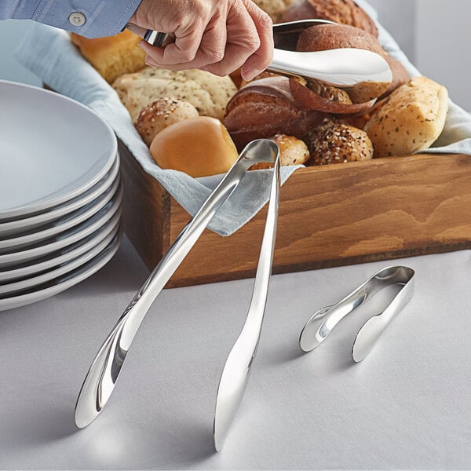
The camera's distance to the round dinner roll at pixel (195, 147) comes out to one hundred one centimetres.
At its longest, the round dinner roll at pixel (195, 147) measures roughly seven centimetres.
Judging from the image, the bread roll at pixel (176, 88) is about twelve centimetres long.
